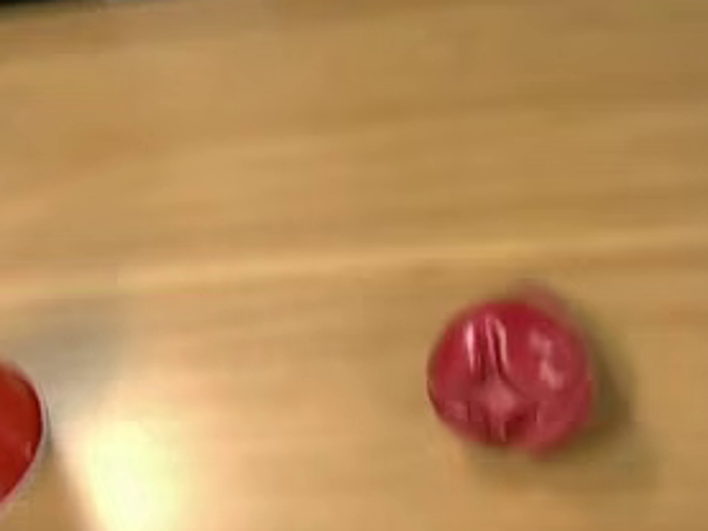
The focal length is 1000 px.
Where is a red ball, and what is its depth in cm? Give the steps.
Position in the image: (509, 366)
Edge pixels: (428, 375), (594, 375)
Apparent size = 594 - 428 = 166 px
Physical size ≈ 6.1 cm
Distance from the camera = focal length · physical size / apparent size = 1000 · 6.1 / 166 = 36.7 cm
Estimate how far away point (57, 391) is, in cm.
45.6
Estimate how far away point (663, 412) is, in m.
0.40
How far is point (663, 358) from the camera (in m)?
0.41
